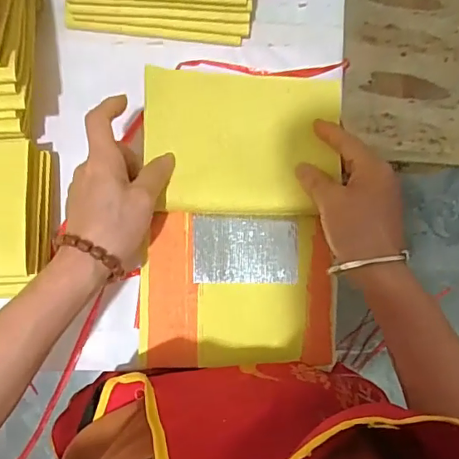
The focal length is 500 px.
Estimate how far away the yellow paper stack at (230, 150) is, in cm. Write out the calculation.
Endpoints: (143, 155), (338, 156)
True size ≈ 15.8 cm
Size in the image = √((338 - 143)² + (156 - 155)²) = 195 px
Distance = focal length × true size / size in the image = 500 × 15.8 / 195 = 40.5 cm
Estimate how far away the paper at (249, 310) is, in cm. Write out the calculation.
Endpoints: (139, 289), (336, 289)
True size ≈ 16.0 cm
Size in the image = 336 - 139 = 197 px
Distance = focal length × true size / size in the image = 500 × 16.0 / 197 = 40.6 cm
